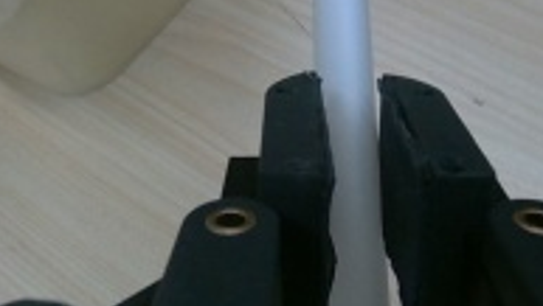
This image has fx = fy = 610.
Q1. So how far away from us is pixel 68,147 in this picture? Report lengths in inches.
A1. around 10.4 in

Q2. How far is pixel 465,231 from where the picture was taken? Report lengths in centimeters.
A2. around 7.7 cm

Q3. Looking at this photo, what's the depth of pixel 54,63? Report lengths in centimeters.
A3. around 25.0 cm

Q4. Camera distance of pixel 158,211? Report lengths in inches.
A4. around 9.7 in

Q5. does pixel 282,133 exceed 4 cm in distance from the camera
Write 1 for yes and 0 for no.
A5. 1

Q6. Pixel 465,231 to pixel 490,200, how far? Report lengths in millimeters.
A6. around 5 mm

